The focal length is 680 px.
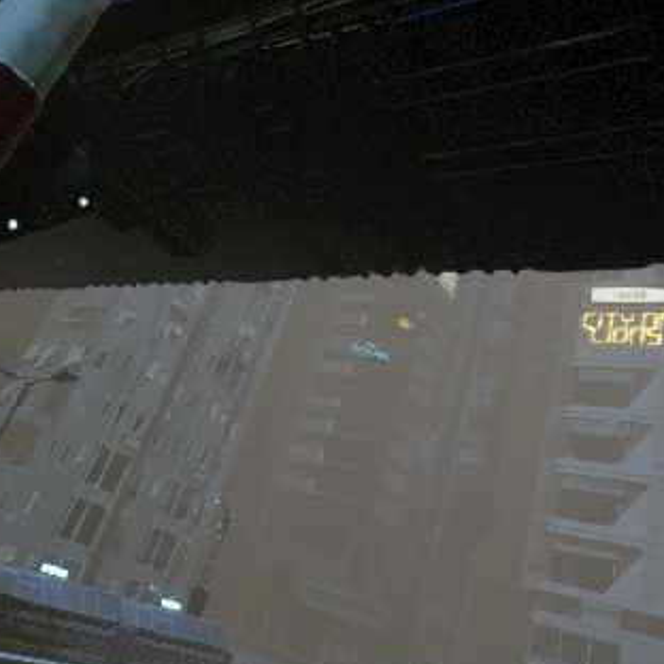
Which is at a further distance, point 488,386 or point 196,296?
point 488,386

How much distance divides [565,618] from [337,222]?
6408cm

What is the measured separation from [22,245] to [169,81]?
788cm

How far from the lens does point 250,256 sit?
38.9 ft

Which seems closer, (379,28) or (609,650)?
(379,28)

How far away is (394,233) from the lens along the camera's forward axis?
31.8 feet

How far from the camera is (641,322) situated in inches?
2860

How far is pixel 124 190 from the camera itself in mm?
9527

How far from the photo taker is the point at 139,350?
139 ft

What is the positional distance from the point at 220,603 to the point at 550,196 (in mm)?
61346

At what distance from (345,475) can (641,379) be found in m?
32.9

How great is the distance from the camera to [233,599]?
6386 centimetres

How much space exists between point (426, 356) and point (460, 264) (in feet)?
208

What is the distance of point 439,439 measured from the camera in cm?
7050

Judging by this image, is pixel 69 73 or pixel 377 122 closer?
pixel 377 122

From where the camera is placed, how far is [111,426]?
4103cm

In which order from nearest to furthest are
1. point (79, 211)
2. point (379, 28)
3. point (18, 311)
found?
point (379, 28), point (79, 211), point (18, 311)

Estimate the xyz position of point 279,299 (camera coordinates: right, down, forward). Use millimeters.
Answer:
(-3942, -2877, 54031)

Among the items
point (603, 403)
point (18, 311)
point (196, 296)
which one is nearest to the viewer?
point (196, 296)

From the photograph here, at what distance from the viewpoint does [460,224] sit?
8.99m

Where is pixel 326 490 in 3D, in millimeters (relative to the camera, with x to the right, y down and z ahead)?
(-248, 14247, 64679)

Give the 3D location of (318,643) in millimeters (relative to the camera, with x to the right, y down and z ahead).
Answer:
(-877, 25131, 58621)

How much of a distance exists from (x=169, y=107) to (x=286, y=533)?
5926 cm
